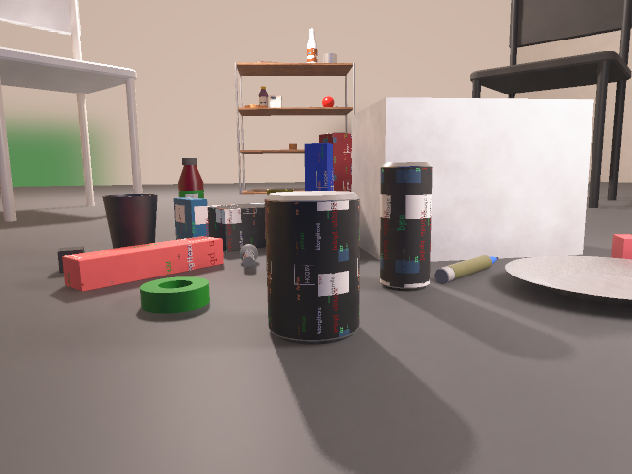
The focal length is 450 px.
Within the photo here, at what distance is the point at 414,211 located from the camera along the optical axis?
1.497ft

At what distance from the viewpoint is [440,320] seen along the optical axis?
15.01 inches

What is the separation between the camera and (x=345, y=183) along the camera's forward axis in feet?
3.51

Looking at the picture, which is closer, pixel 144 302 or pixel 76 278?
pixel 144 302

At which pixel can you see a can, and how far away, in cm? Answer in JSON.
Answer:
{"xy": [405, 225], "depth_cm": 45.9}

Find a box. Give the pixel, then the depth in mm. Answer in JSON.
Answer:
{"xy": [140, 262], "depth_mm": 535}

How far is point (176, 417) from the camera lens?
9.31 inches

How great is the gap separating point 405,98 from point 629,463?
483 mm

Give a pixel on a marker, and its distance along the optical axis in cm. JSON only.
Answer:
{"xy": [463, 269], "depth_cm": 51.6}

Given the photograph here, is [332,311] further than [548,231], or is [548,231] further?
[548,231]

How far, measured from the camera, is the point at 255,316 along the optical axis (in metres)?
0.40

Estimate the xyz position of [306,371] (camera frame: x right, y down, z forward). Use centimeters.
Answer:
(-0.6, 8.6, 28.8)

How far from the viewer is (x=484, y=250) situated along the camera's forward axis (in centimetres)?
63.6

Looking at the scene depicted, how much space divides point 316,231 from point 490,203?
15.59 inches

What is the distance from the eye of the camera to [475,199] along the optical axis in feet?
2.04

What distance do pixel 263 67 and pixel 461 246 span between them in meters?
2.21

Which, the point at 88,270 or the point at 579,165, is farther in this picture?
the point at 579,165

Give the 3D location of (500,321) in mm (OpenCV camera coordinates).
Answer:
(154, 71, 377)

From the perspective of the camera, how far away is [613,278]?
49.7 centimetres

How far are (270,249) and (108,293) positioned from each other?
0.24 m
